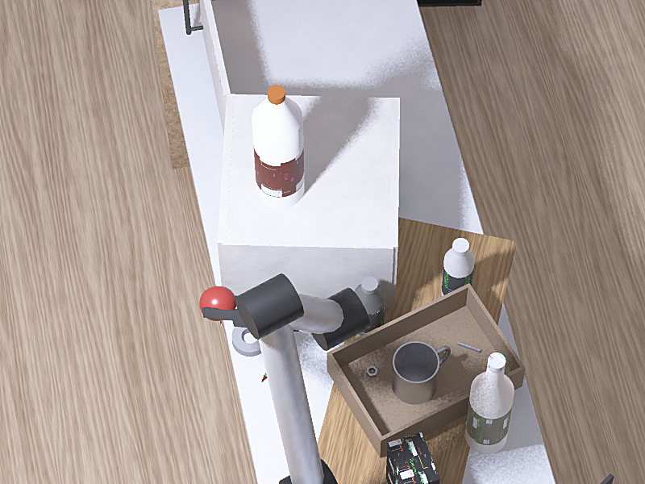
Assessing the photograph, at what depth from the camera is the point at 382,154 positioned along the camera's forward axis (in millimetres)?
3909

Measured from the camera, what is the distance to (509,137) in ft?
16.136

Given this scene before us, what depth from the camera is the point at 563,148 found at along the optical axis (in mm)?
4903

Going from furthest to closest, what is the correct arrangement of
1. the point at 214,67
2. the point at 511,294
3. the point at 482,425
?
the point at 511,294 → the point at 214,67 → the point at 482,425

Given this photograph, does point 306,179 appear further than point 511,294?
No

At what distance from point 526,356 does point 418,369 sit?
75.2 cm

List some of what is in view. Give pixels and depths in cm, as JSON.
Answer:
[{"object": "bottle", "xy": [489, 407], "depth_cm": 369.1}]

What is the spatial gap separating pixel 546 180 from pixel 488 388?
127.5 centimetres

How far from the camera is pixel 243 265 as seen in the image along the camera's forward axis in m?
3.880

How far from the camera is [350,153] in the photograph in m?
3.911

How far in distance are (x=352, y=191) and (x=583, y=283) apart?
40.14 inches

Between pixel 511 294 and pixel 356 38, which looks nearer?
pixel 356 38

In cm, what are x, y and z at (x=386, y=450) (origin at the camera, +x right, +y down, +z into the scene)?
(11.5, 37.5, 383.8)

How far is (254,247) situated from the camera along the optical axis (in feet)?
12.533

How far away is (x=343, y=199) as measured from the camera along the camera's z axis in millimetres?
3862

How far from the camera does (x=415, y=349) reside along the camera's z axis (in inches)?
153.12

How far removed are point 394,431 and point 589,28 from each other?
1610mm

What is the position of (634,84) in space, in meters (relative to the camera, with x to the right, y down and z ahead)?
(0.729, -0.369, 4.990)
